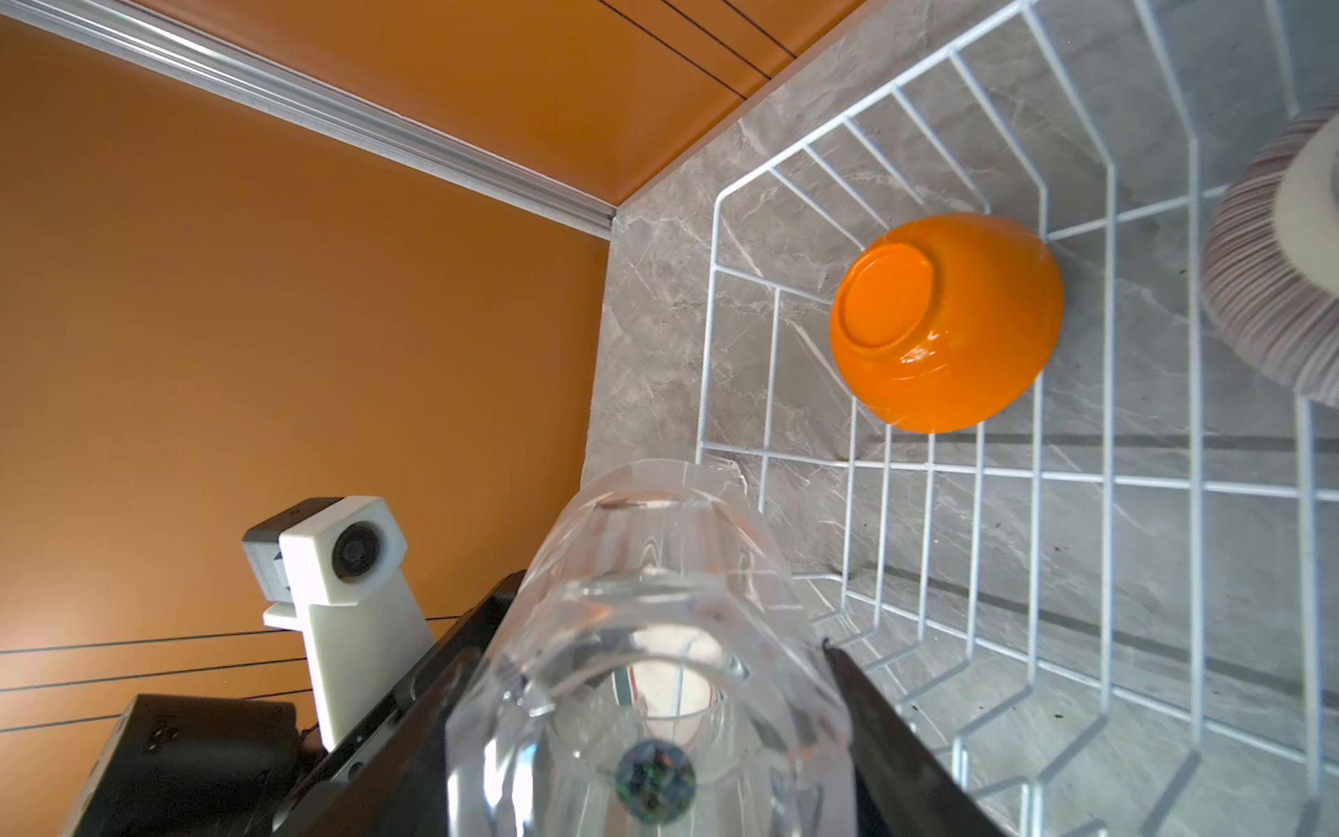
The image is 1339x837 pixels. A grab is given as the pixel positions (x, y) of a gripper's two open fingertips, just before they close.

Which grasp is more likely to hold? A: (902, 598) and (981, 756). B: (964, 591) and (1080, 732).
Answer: B

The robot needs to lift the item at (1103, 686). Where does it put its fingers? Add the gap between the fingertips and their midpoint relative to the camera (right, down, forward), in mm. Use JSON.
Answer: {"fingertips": [[1020, 595], [1025, 750]], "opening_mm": 68, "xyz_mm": [183, 123, 232]}

